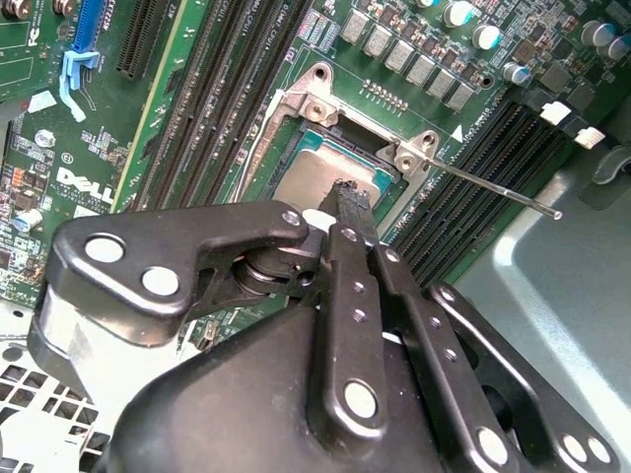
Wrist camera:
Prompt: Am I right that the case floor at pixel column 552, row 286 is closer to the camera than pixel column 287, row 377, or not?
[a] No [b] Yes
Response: [a] No

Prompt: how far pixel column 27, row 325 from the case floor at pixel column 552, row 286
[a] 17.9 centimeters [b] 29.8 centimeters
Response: [b] 29.8 centimeters

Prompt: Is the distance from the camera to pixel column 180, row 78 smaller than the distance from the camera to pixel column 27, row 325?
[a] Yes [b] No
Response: [a] Yes

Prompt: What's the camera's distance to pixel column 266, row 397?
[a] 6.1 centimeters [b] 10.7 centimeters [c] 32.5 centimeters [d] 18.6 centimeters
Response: [a] 6.1 centimeters

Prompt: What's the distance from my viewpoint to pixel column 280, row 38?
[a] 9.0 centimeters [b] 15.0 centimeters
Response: [b] 15.0 centimeters

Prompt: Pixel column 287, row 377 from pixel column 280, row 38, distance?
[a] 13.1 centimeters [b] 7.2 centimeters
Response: [a] 13.1 centimeters

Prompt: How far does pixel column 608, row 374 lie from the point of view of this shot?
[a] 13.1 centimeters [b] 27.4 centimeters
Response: [a] 13.1 centimeters

